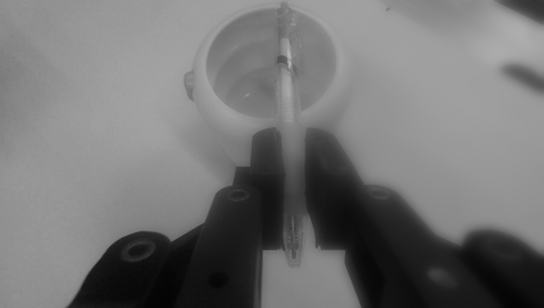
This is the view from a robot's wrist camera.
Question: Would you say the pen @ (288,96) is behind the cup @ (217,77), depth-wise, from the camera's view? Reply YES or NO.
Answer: NO

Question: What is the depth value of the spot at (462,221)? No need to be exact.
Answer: approximately 226 mm

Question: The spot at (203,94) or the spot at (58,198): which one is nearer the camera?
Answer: the spot at (203,94)

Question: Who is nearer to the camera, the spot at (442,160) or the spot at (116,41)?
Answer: the spot at (442,160)

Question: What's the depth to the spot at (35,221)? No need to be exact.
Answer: approximately 238 mm

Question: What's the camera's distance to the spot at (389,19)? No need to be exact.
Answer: approximately 290 mm

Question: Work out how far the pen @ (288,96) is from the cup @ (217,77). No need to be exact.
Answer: approximately 95 mm

